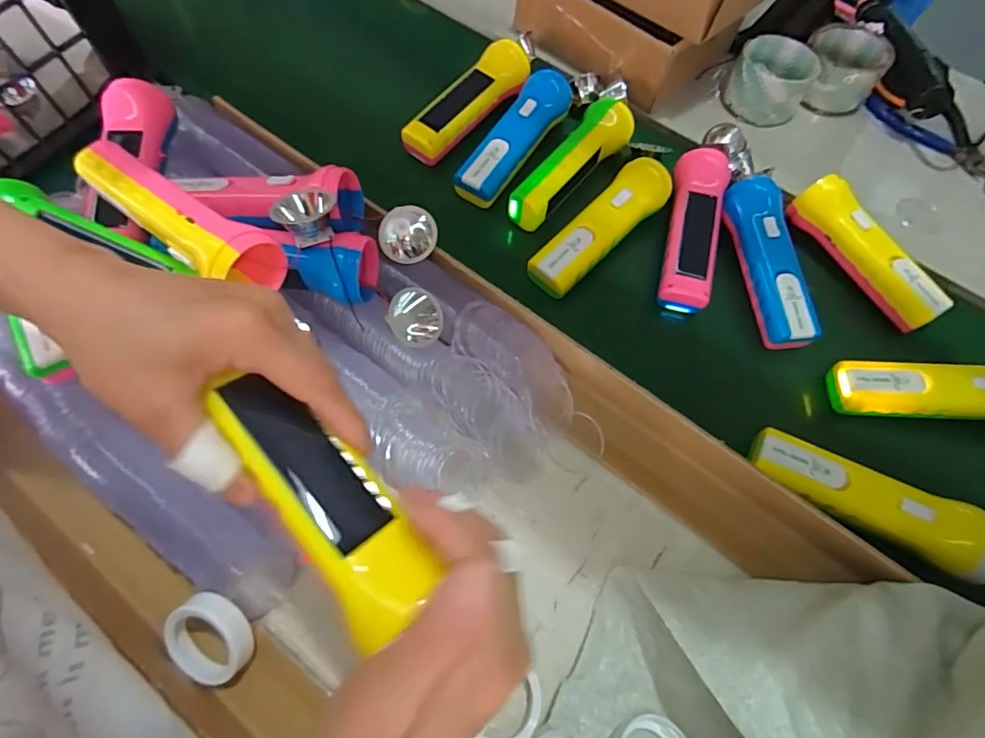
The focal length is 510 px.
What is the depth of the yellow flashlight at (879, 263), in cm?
46.7
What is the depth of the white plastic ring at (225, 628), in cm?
31.8
